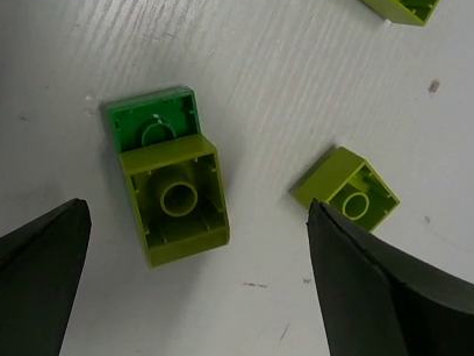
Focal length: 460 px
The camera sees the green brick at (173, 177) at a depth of 156 mm.
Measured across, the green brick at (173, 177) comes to 32 mm.
